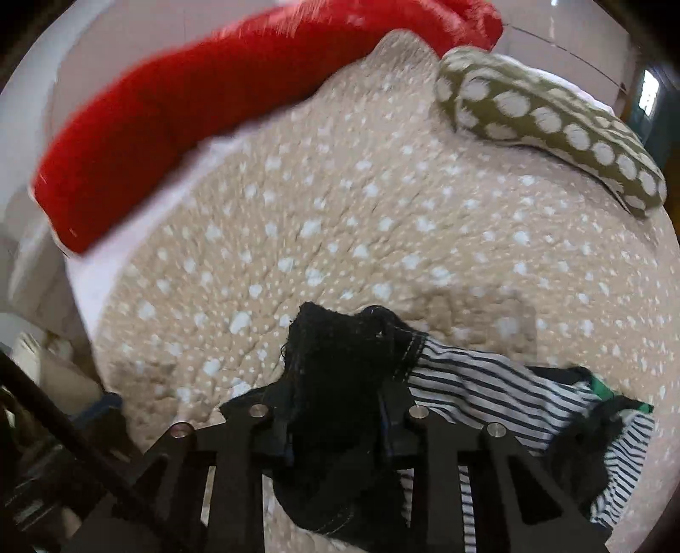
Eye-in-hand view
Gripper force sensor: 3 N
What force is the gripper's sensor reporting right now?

The gripper's force sensor is reporting 3 N.

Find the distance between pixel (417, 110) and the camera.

approximately 321 millimetres

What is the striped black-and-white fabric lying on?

It is lying on a beige bed cover with white spots.

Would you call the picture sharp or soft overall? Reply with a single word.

Soft

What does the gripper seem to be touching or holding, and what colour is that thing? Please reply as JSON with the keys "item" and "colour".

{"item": "cloth", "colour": "black"}

